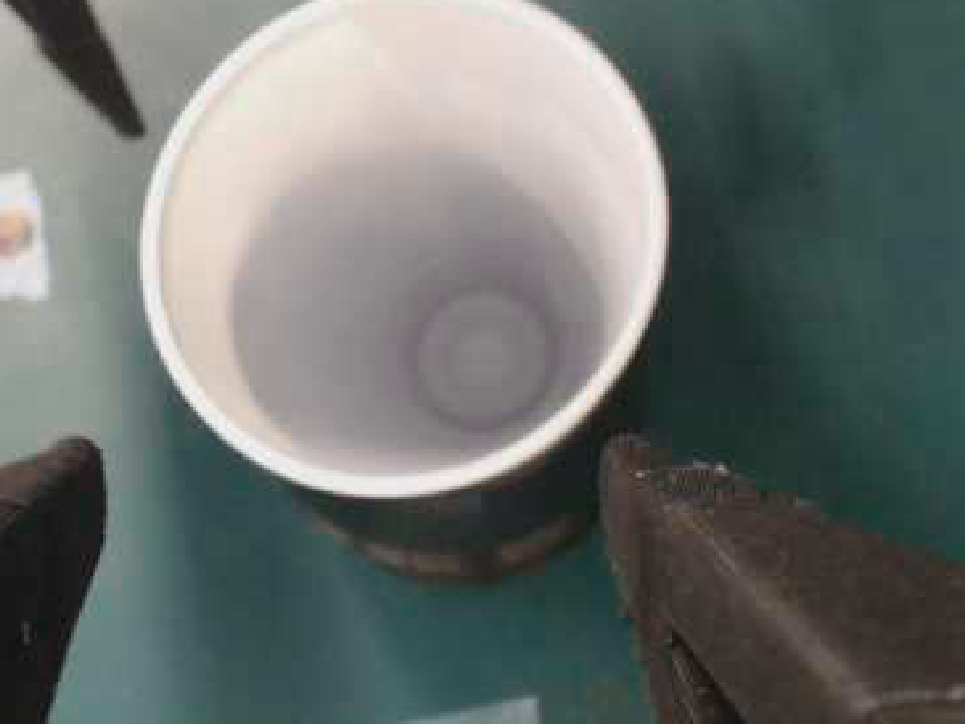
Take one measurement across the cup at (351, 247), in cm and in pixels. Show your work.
Real size ~ 7.9 cm
Endpoints: (150, 182), (641, 341)
Apparent size = sqrt((641 - 150)**2 + (341 - 182)**2) = 516 px
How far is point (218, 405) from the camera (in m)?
0.253
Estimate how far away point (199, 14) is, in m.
0.381
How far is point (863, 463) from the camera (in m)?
0.325
